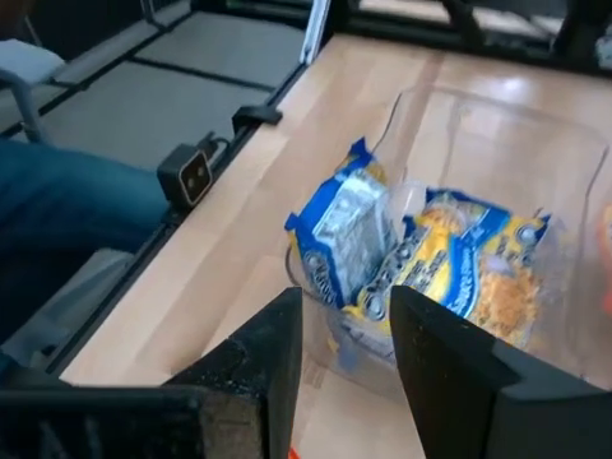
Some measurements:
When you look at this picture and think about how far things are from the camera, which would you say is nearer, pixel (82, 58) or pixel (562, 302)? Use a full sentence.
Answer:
In the comparison between pixel (82, 58) and pixel (562, 302), the closer to the camera is pixel (562, 302).
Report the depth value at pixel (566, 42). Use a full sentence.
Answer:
Pixel (566, 42) appears at a camera distance of 0.577 m.
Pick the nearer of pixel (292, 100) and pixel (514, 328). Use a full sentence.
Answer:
Looking at pixel (292, 100) and pixel (514, 328), what sits nearer the lens is pixel (514, 328).
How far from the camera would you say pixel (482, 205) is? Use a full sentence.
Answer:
In camera coordinates, pixel (482, 205) has a depth of 0.373 m.
